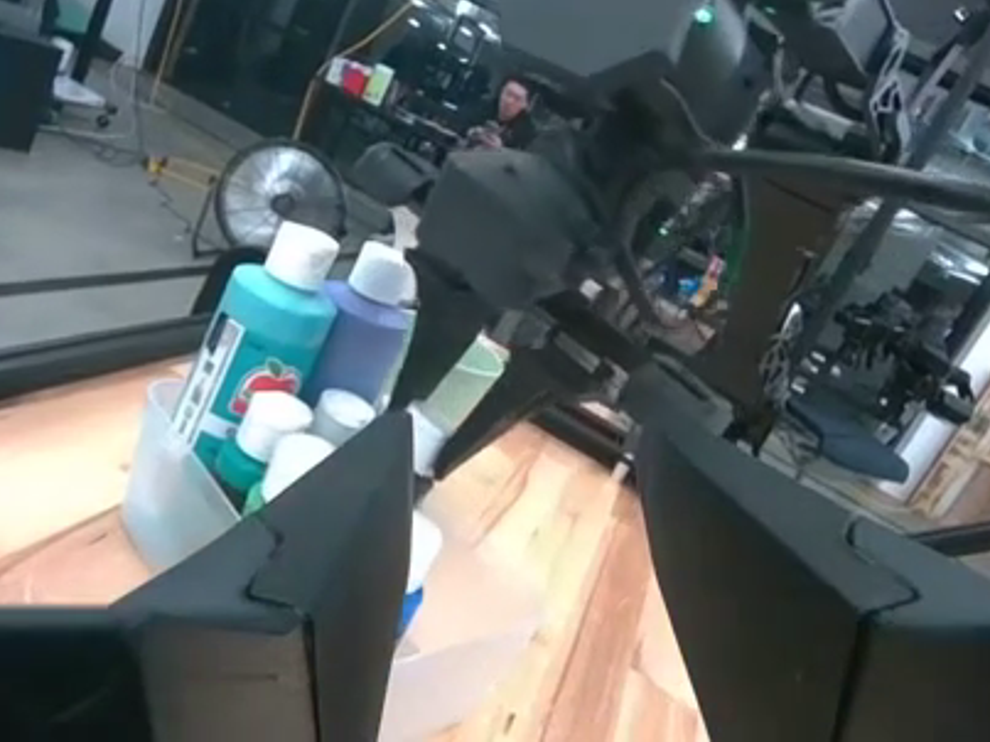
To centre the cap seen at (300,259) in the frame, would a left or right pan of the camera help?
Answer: left
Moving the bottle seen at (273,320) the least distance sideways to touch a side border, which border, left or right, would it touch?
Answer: left
